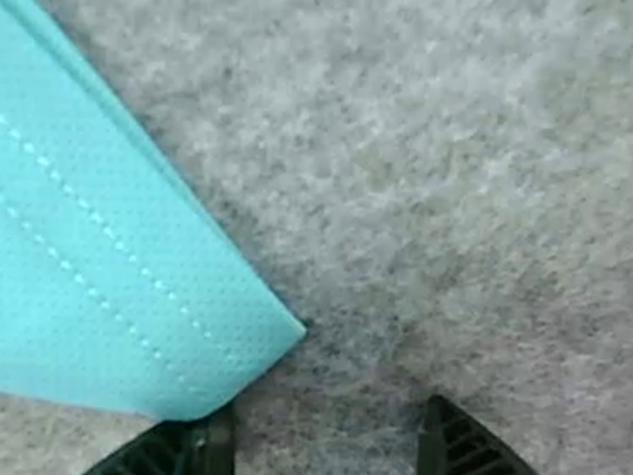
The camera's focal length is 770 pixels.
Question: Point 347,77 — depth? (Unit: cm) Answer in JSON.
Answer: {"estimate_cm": 10.5}

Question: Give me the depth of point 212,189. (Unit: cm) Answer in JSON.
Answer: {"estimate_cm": 10.8}

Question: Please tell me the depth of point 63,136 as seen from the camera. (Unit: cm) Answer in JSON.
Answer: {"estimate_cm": 9.7}

